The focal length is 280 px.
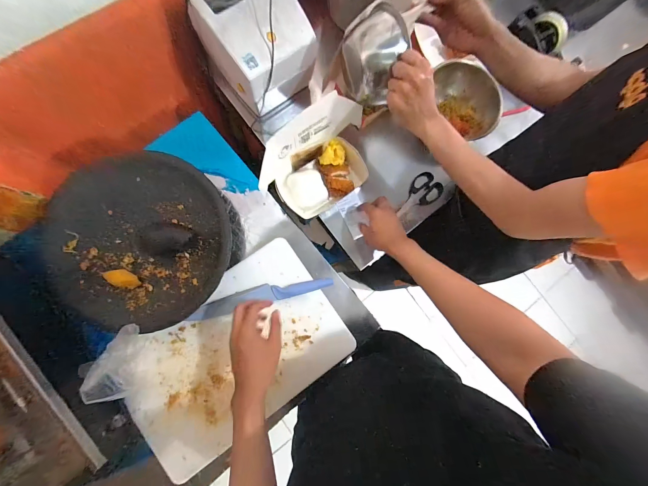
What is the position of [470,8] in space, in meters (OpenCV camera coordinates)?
(0.259, -0.415, 0.494)

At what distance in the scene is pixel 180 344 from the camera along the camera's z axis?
1.914 feet

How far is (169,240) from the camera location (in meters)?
0.575

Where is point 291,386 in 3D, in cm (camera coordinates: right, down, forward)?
(-6.9, 30.2, 58.5)

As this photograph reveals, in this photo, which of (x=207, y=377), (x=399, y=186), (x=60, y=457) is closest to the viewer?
(x=60, y=457)

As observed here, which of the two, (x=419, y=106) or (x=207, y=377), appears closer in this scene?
(x=419, y=106)

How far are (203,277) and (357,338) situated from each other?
35.1cm

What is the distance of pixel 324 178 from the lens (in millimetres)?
629

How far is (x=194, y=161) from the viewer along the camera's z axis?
2.038 ft

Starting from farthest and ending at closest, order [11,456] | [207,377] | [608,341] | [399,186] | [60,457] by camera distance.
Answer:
[608,341] > [399,186] > [207,377] > [60,457] > [11,456]

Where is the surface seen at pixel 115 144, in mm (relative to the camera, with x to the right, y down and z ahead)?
(-568, -267, 755)

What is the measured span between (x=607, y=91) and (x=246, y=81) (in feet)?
2.044

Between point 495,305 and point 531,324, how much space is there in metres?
0.045

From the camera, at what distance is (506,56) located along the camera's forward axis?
53.6cm

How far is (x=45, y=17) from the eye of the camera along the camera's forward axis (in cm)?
47.3

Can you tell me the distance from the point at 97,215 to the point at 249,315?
0.409 m

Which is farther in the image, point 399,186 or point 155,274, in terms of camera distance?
point 399,186

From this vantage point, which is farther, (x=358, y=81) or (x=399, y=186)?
(x=399, y=186)

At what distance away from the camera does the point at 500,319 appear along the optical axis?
0.375 metres

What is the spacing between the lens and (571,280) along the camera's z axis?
156.6cm

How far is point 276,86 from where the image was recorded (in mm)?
589

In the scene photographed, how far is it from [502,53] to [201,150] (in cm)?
65.1

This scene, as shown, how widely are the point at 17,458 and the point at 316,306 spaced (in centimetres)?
49.3
